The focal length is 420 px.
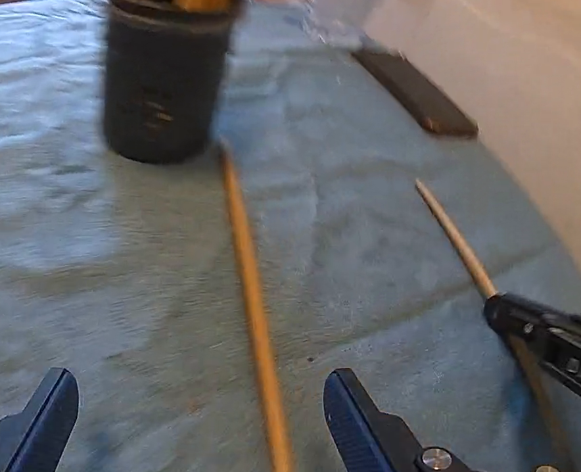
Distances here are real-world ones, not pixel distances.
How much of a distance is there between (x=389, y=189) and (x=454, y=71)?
1.309 feet

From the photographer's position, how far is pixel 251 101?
1.040 feet

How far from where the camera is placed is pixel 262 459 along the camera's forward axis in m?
0.14

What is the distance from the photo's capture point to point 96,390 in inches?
5.51

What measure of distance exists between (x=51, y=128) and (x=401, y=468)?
0.27 meters

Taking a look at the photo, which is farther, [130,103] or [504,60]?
[504,60]

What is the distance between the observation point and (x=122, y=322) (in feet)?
0.54

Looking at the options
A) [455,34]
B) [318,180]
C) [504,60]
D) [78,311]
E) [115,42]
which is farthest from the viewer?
[455,34]

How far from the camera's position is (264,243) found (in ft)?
0.72

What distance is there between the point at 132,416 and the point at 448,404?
14.8cm

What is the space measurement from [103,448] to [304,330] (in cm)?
10.3

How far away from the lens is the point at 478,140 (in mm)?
412

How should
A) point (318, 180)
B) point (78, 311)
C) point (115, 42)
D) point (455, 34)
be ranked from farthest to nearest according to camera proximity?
point (455, 34), point (318, 180), point (115, 42), point (78, 311)

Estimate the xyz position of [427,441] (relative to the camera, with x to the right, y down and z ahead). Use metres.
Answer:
(0.068, 0.092, 0.169)

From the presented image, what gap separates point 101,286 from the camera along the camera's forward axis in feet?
0.56

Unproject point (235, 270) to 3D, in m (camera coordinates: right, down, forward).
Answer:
(-0.027, 0.017, 0.202)

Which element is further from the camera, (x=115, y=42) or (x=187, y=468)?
(x=115, y=42)

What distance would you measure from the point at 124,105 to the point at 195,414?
0.539 feet

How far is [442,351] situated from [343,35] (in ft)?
1.35

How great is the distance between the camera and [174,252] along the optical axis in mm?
198

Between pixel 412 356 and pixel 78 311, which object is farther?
pixel 412 356

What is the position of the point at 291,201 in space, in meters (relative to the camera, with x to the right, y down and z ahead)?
(0.001, -0.020, 0.248)

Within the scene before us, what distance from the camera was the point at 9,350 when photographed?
0.448ft
